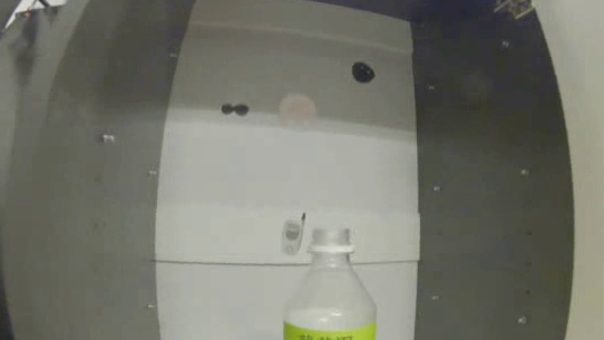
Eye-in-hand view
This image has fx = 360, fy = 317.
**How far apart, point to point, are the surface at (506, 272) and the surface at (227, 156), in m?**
0.373

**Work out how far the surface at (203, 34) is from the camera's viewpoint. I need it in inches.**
19.5

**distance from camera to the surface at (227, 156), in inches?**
18.3

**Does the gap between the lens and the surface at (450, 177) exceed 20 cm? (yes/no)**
yes

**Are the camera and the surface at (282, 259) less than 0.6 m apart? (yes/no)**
yes

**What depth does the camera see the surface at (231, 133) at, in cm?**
47.4

